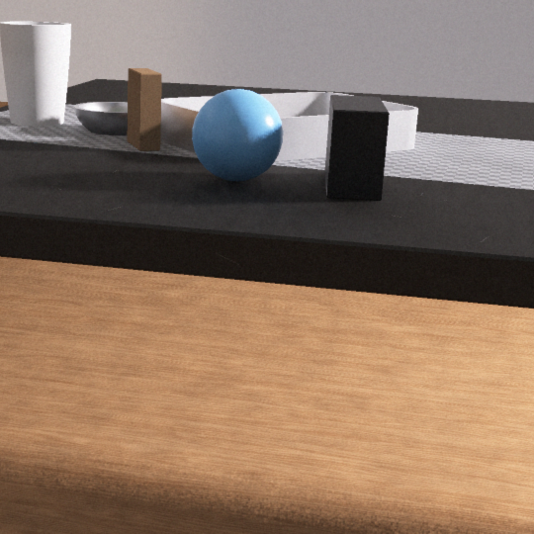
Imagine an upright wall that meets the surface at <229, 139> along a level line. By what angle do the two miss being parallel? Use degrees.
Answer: About 2°
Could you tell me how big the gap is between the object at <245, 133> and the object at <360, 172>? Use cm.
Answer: About 3 cm
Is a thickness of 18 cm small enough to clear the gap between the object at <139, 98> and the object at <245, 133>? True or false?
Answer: False
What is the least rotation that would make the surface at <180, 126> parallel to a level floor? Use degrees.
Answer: About 90°
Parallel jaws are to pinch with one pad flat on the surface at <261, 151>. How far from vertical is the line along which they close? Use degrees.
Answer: About 78°
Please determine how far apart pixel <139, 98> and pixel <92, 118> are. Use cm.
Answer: About 9 cm
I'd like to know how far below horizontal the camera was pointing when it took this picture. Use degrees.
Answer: About 17°
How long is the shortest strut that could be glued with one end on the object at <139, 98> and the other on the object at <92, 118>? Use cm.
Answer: About 2 cm
